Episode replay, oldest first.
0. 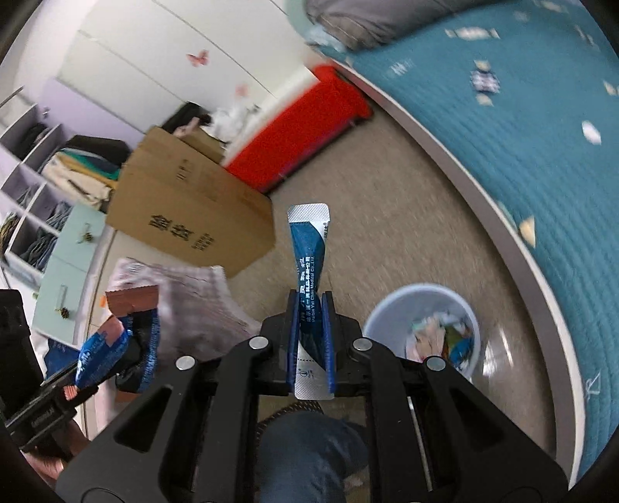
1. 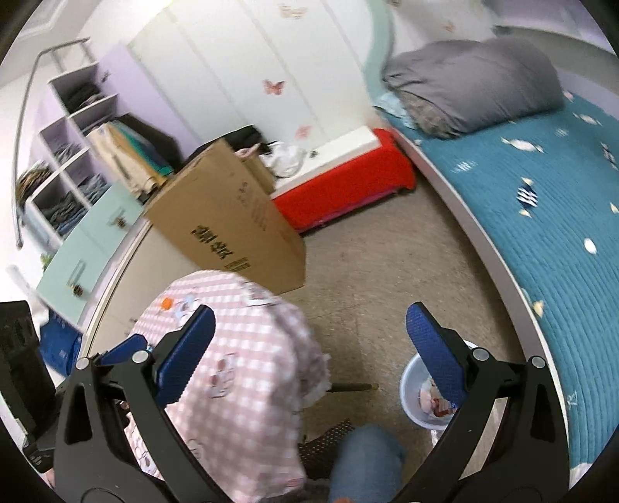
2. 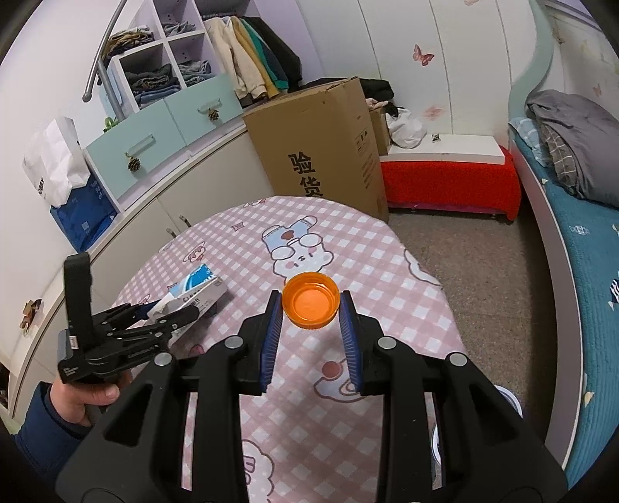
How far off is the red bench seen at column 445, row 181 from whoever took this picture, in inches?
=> 41.1
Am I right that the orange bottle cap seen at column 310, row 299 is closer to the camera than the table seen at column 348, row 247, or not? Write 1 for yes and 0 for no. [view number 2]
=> 1
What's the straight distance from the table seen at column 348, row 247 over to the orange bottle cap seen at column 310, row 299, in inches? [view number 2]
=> 6.4
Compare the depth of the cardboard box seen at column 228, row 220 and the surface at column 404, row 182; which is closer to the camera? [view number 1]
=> cardboard box seen at column 228, row 220
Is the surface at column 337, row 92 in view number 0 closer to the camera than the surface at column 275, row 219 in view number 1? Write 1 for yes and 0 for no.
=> 1
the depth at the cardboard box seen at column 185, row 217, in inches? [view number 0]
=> 37.8
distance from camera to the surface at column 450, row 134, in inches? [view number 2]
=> 45.0
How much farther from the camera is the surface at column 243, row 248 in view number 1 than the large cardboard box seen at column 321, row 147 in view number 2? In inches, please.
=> 9.4
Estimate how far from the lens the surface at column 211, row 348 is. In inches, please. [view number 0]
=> 11.7
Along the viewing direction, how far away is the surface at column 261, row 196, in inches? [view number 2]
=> 43.1
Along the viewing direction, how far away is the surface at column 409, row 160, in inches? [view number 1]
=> 49.9
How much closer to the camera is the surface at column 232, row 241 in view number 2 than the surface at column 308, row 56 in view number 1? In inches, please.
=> 27.5
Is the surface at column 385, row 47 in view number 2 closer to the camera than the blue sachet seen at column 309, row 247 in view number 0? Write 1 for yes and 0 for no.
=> 0
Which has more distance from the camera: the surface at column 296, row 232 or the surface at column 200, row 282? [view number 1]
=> surface at column 296, row 232
